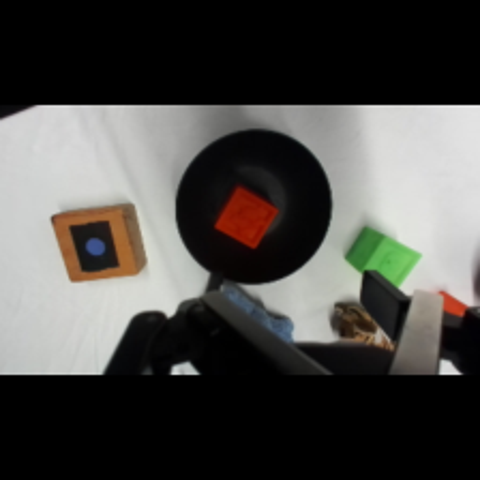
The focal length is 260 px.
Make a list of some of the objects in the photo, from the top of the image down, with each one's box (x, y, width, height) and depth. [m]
black bowl: [176, 131, 156, 154]; 0.325 m
orange object: [216, 186, 63, 63]; 0.299 m
wooden block: [51, 204, 95, 79]; 0.317 m
green block: [347, 227, 75, 60]; 0.324 m
blue cloth: [223, 285, 71, 58]; 0.372 m
orange object: [439, 291, 30, 26]; 0.361 m
brown patterned object: [334, 302, 60, 49]; 0.352 m

